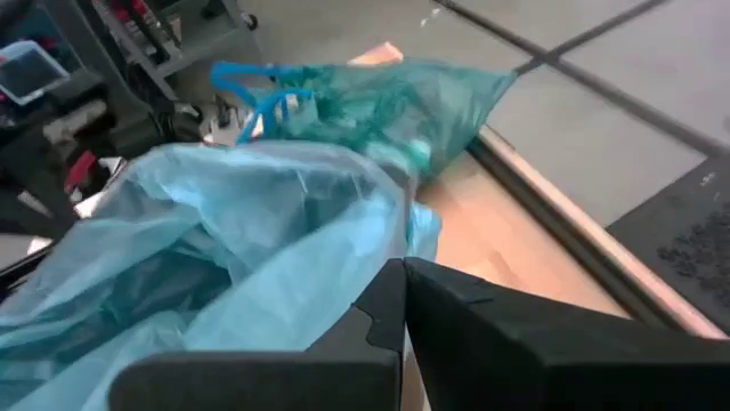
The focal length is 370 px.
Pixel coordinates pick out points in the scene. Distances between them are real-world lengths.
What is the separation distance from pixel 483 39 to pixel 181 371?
2264 mm

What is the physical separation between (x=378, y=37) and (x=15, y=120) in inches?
92.78

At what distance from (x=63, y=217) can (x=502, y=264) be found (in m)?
0.363

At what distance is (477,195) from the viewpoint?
432mm

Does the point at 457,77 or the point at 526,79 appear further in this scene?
the point at 526,79

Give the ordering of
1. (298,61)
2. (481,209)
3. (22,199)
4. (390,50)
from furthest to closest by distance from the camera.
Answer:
(298,61), (390,50), (481,209), (22,199)

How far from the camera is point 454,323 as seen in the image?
0.066 meters

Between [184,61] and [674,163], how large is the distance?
2460 mm

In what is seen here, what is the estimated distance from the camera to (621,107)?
1.439m

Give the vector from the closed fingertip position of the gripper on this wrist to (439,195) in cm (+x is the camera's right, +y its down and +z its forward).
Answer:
(7.8, -3.3, 34.1)

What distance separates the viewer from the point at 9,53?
5.768ft

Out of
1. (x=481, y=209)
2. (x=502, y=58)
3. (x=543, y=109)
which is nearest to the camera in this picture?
(x=481, y=209)

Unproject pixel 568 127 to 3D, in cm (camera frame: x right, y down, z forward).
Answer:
(80.5, -32.1, 146.2)

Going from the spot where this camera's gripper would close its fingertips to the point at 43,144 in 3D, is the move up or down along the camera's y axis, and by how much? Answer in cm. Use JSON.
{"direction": "up", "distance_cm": 6.0}

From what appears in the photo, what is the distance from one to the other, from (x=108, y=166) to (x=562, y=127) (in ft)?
7.608

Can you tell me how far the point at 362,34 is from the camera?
95.30 inches

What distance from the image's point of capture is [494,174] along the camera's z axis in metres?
0.438

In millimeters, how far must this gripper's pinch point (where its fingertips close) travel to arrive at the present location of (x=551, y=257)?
305

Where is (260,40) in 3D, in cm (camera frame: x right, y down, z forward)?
(-82.4, -130.0, 285.2)

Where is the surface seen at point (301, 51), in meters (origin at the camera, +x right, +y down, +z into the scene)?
(-0.447, -1.072, 2.529)

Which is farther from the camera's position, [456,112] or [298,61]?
[298,61]

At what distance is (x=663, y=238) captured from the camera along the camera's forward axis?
1.101 m

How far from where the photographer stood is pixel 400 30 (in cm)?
231.5

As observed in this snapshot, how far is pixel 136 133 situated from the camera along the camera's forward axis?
46.9 cm

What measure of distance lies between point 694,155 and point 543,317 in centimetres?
160.2

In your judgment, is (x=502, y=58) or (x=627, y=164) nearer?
(x=627, y=164)

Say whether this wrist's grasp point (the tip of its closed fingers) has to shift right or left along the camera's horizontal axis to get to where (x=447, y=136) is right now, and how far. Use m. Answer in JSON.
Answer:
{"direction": "right", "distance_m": 0.083}
